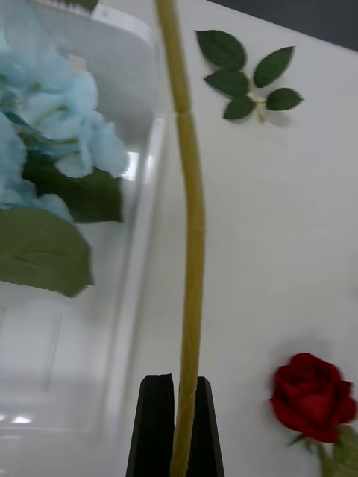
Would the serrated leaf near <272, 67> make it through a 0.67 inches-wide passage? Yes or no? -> No
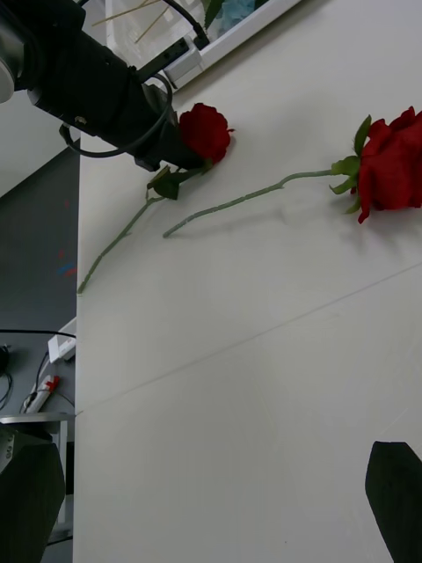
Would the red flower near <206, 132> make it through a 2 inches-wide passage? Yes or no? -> No
